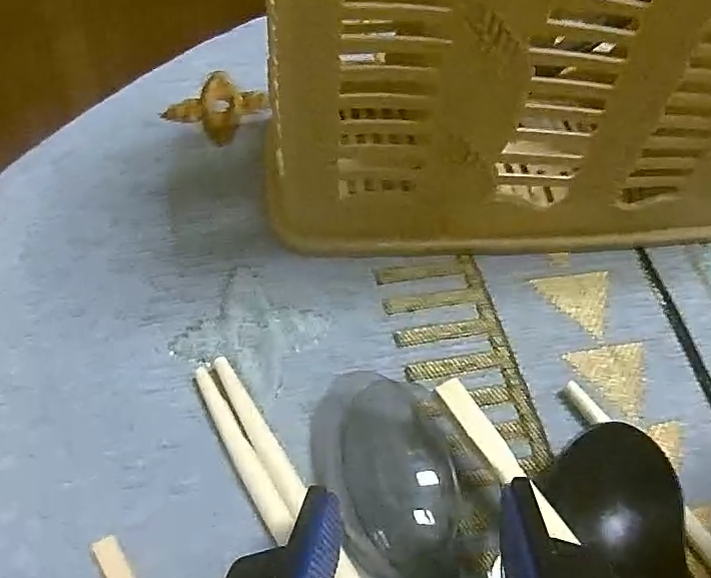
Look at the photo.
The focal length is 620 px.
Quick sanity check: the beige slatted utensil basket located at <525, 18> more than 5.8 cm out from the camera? Yes.
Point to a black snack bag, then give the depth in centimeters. Not in the image.
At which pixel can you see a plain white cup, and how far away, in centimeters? No plain white cup visible.
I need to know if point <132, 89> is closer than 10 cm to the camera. No.
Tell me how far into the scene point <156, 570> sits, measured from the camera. 12.9 cm.
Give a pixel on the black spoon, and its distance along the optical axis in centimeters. <619, 488>, 12.8 cm
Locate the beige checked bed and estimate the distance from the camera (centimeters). Not in the image.
